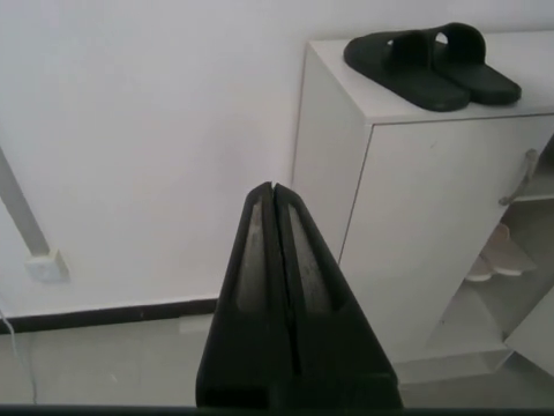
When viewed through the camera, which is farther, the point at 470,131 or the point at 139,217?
the point at 139,217

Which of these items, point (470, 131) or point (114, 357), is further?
point (114, 357)

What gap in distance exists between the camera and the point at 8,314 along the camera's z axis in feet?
2.632

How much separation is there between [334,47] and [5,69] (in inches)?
18.33

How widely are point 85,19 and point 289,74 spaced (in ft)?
0.983

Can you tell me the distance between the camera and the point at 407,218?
1.557 feet

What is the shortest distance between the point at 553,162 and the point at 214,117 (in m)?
0.582

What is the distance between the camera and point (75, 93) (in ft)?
1.774

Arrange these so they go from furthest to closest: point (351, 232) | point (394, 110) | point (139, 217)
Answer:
point (139, 217) > point (351, 232) > point (394, 110)

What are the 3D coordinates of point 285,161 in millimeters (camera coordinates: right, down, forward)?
(13, -85, 692)

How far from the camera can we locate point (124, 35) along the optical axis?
20.07 inches

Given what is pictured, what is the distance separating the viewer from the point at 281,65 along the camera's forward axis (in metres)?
0.584

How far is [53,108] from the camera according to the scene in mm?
546

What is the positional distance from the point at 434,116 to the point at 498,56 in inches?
7.50

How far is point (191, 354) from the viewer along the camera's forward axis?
862 mm

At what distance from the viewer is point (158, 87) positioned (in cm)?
56.3

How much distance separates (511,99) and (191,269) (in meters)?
0.649

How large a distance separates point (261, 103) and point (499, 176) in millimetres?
348

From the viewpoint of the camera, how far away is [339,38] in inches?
22.94

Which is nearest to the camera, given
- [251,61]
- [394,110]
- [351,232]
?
[394,110]

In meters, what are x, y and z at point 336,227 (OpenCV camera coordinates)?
(0.074, 0.024, 0.491)

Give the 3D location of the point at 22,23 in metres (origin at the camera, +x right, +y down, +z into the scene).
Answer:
(-0.341, -0.247, 0.474)

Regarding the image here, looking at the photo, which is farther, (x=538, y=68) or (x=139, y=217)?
(x=139, y=217)
